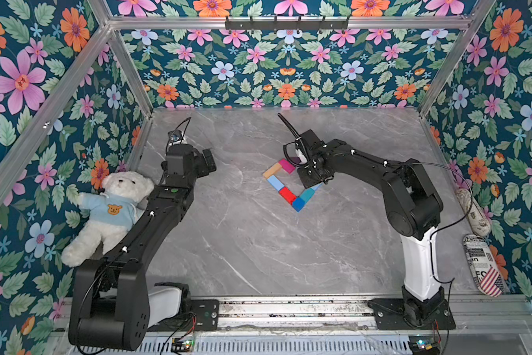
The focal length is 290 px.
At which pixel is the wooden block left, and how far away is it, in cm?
(276, 167), 103.0 cm
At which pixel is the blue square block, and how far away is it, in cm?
(298, 203), 94.6 cm
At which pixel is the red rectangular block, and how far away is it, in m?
(286, 194), 0.979 m
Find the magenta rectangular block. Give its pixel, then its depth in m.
(285, 165), 1.029 m
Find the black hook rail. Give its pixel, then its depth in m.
(232, 22), 0.935 m
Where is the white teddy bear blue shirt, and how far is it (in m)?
(110, 210), 0.849 m
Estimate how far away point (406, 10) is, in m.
0.936
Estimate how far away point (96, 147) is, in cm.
93.7
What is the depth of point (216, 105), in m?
1.249
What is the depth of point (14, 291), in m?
0.639
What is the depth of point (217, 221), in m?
0.922
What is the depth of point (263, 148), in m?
1.104
